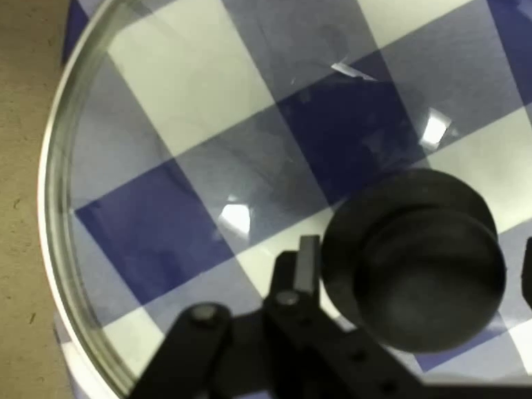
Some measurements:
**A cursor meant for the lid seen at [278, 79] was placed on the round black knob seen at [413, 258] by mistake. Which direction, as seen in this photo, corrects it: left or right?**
left

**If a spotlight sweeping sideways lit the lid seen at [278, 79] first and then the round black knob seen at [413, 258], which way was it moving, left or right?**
right

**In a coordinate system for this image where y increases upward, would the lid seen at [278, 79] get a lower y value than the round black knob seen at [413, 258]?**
no

